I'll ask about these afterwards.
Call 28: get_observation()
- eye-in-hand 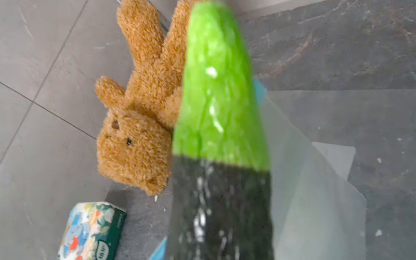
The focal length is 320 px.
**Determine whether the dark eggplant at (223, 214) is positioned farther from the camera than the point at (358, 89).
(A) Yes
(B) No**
B

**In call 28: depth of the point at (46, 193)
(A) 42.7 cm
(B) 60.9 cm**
B

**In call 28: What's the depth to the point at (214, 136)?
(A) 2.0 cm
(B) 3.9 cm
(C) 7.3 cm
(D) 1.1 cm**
C

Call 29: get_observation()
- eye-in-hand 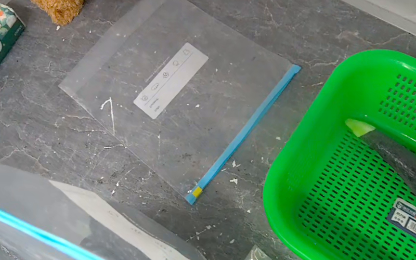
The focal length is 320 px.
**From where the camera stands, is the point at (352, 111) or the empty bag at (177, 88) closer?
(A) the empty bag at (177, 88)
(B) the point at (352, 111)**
B

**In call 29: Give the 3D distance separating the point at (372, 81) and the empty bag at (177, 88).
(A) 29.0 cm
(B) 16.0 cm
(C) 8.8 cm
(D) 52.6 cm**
A

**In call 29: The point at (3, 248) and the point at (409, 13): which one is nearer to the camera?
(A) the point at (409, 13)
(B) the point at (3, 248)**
B

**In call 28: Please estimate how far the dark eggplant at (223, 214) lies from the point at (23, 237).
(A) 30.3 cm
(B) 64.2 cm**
B

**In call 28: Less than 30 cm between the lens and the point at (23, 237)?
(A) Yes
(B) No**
B

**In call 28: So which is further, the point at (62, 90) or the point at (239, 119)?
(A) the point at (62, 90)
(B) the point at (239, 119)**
A

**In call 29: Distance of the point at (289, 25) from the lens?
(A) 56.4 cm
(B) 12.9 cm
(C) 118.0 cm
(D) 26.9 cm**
A

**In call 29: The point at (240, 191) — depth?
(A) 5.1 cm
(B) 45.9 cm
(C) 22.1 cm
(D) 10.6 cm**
B

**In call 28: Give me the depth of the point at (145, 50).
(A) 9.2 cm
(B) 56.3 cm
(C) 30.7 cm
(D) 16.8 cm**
B

